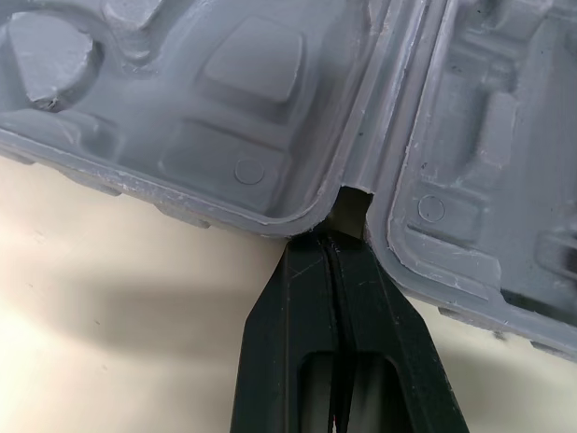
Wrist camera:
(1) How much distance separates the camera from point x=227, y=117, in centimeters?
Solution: 10.1 cm from the camera.
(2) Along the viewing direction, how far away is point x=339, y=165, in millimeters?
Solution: I'd say 86 mm.
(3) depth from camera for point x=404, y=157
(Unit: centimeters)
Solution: I'd estimate 8.8 cm.
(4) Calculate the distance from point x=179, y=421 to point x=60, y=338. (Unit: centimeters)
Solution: I get 3.6 cm.
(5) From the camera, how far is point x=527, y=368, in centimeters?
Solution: Approximately 9.7 cm.
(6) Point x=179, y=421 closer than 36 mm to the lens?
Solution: No
